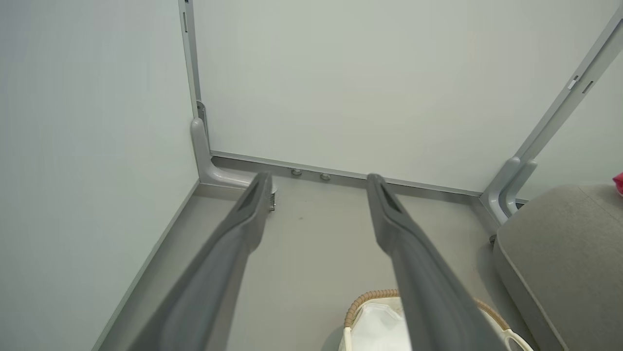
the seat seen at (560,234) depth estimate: 42 cm
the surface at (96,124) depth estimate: 26 cm
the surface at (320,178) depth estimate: 79 cm
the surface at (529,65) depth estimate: 53 cm
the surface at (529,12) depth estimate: 46 cm
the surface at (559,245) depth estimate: 42 cm
